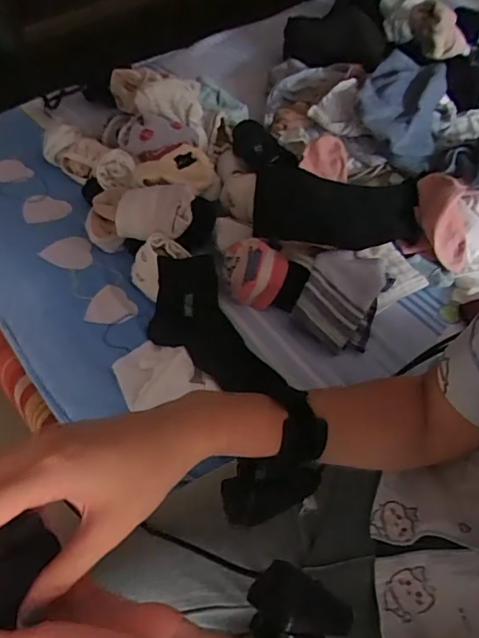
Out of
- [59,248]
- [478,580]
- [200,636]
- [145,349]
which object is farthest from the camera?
[59,248]

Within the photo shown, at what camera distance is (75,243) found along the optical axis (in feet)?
2.157

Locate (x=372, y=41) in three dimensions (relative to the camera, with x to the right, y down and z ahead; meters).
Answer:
(0.246, -0.516, 0.947)

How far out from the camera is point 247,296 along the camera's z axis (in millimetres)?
620

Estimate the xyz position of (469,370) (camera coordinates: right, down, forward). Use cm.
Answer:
(15.8, 3.6, 35.1)

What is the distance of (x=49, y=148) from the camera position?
29.38 inches

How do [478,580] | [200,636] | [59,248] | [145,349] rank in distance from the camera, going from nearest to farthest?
[200,636] < [478,580] < [145,349] < [59,248]

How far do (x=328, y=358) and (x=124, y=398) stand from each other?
0.242 m

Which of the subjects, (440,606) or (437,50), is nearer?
(440,606)

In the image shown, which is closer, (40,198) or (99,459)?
(99,459)

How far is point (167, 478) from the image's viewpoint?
0.935 feet

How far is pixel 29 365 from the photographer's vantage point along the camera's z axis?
58.1 cm

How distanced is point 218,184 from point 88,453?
1.716 feet

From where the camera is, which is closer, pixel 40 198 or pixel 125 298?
pixel 125 298

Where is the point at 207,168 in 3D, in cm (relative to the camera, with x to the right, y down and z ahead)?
(-4.1, -19.0, 64.4)

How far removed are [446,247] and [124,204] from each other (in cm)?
41.1

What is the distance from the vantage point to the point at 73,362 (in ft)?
1.875

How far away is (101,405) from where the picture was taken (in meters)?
0.561

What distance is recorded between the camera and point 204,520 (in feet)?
1.407

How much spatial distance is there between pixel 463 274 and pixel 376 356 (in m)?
0.173

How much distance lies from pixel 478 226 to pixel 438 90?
0.235m

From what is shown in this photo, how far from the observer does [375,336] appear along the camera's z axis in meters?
0.629

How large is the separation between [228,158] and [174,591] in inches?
21.76
